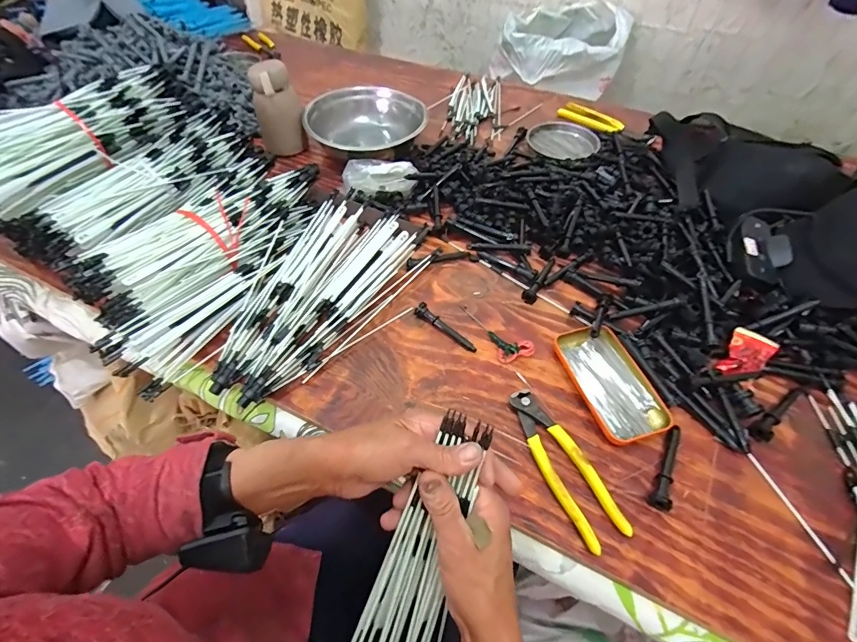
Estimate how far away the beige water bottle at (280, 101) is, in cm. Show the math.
Endpoints: (266, 59), (291, 156)
Real span ~ 17.4 cm
Span in pixels = sqrt((291 - 266)**2 + (156 - 59)**2) = 100 px
Focal length ~ 410 px
Distance = focal length * real span / span in pixels = 410 * 17.4 / 100 = 71.3 cm
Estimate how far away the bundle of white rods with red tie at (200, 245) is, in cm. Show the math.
Endpoints: (83, 270), (316, 176)
Real span ~ 33.1 cm
Span in pixels = sqrt((316 - 83)**2 + (270 - 176)**2) = 251 px
Distance = focal length * real span / span in pixels = 410 * 33.1 / 251 = 54.1 cm
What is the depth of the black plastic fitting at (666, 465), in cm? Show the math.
Endpoints: (674, 425), (664, 511)
Real span ~ 8.8 cm
Span in pixels = sqrt((674 - 664)**2 + (511 - 425)**2) = 87 px
Distance = focal length * real span / span in pixels = 410 * 8.8 / 87 = 41.5 cm
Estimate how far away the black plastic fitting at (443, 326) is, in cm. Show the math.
Endpoints: (417, 306), (472, 352)
Real span ~ 9.1 cm
Span in pixels = sqrt((472 - 417)**2 + (352 - 306)**2) = 72 px
Distance = focal length * real span / span in pixels = 410 * 9.1 / 72 = 51.8 cm
